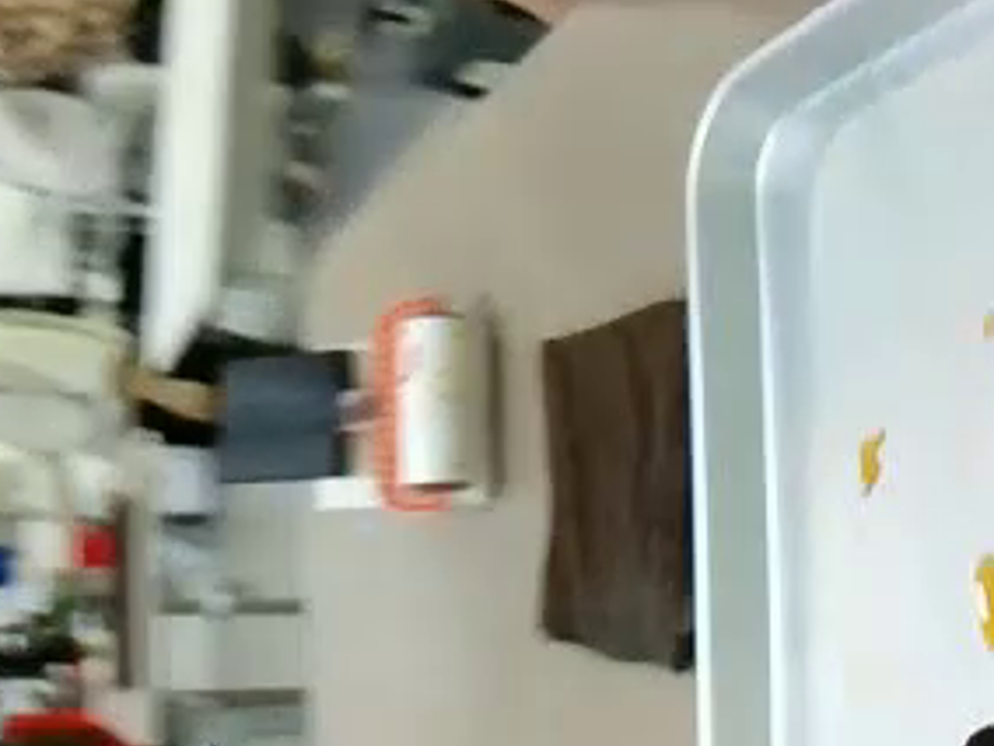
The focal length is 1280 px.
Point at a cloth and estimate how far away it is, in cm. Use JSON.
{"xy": [614, 387], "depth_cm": 62.7}
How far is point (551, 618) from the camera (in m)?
0.680
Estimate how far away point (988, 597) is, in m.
0.399
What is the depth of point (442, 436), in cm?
76.2
